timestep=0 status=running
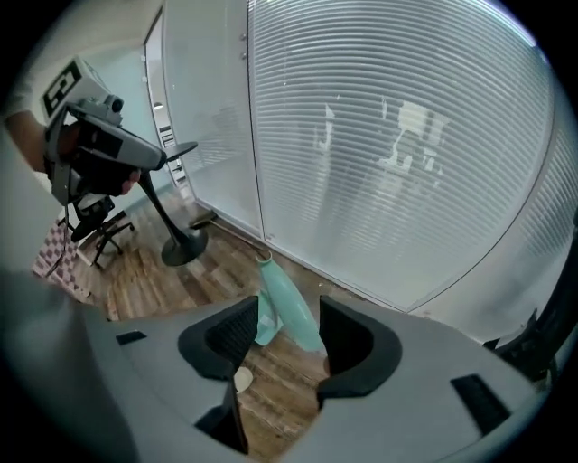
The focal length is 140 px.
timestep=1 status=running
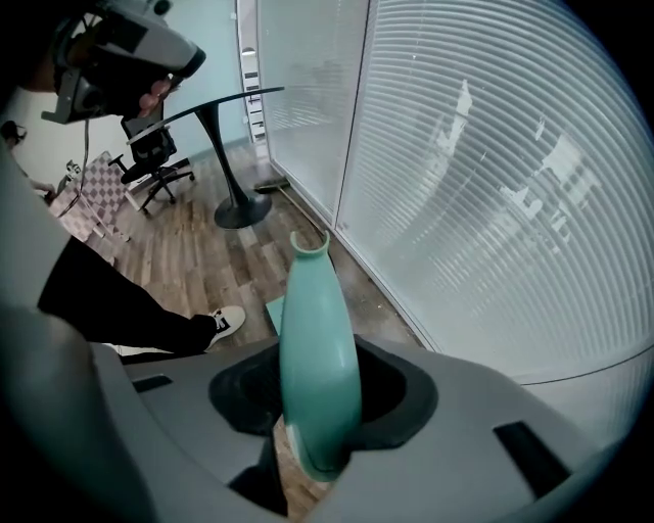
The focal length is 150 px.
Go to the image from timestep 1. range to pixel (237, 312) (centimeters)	63
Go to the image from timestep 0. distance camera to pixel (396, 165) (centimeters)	33
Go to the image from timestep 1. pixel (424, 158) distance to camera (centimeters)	33
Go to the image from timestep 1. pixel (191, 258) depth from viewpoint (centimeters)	78
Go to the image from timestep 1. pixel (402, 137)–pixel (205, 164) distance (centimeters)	215
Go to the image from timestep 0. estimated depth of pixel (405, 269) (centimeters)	49
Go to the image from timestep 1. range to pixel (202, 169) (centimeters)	135
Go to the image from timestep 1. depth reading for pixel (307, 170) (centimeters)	89
